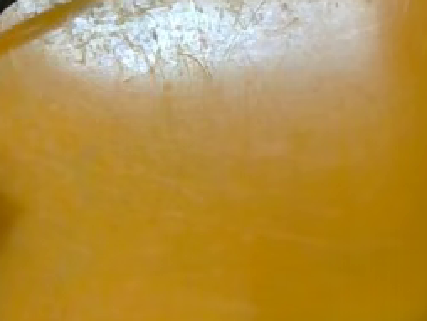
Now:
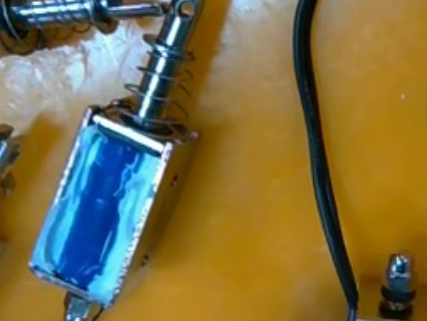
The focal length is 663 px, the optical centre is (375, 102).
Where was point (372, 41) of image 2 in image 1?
[136, 291]
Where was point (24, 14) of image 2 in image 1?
out of view
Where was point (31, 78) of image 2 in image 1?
out of view
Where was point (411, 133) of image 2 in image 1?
out of view
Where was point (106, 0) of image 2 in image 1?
out of view
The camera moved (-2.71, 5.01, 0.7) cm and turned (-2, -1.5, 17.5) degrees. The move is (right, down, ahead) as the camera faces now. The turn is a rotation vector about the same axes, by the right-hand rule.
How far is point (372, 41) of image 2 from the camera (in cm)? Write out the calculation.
In image 1: (136, 291)
Lens distortion: small
Corrected for the turn = (136, 291) rotated by (2, 1.5, -17.5) degrees = (221, 324)
Parallax in y = 324 − 41 = 283 px
Pixels from centre = 324 − 102 = 222 px
Depth = (focal length × move down − pixels from centre × move ahead) ÷ parallax = (663 × 5.01 − 222 × 0.7) ÷ 283 = (3321.63 − 155.4) ÷ 283 = 3166.23 ÷ 283 = 11.2 cm
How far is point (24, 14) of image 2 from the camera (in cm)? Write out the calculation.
In image 1: out of view, so can't triangulate
Estimated depth ≈ 10.3 cm
